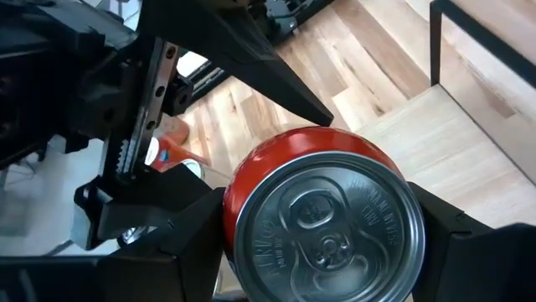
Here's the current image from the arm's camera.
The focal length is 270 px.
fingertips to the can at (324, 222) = 0.03 metres
